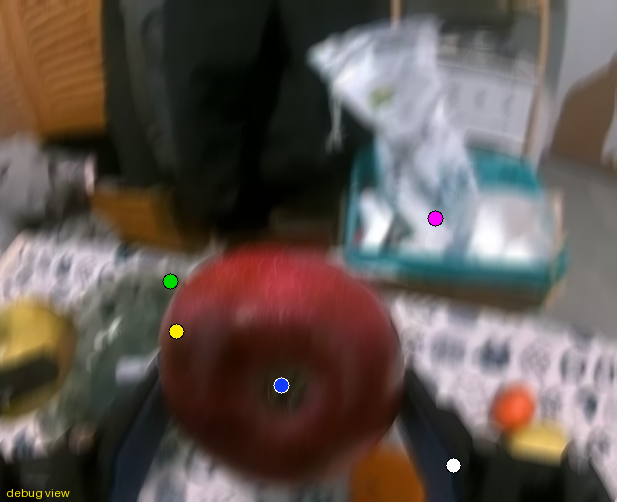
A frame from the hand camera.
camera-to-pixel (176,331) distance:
8.0 centimetres.
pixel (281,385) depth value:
7.2 centimetres.
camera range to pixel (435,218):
52.0 centimetres.
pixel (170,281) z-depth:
42.5 centimetres.
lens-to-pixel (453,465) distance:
6.2 centimetres.
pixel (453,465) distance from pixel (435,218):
49.5 centimetres.
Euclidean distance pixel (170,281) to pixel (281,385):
39.1 centimetres.
